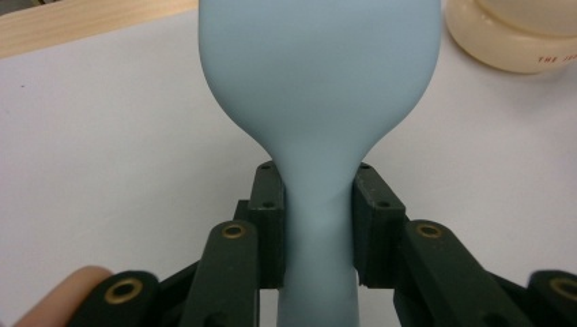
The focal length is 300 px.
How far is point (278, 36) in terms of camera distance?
7.2cm

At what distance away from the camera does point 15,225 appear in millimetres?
168

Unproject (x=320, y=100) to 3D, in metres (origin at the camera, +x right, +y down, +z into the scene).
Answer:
(0.008, -0.017, 0.078)

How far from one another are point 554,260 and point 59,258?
0.272 metres

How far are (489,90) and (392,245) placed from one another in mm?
200

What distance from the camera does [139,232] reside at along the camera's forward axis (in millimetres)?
167

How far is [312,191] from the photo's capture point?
0.286 ft

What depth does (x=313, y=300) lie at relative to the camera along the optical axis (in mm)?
79

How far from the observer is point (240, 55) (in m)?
0.074

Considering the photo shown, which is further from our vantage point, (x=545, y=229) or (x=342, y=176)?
(x=545, y=229)

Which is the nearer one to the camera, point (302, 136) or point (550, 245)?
point (302, 136)

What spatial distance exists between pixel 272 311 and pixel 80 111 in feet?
0.609

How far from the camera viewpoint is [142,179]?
0.182 metres

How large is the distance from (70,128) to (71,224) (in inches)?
2.73

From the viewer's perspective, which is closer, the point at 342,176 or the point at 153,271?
the point at 342,176

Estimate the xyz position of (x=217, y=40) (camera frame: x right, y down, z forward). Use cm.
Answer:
(-1.8, -3.1, 7.4)

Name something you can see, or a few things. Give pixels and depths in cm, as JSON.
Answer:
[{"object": "blue handle", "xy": [317, 225], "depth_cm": 8.6}]

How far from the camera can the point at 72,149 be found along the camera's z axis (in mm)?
191
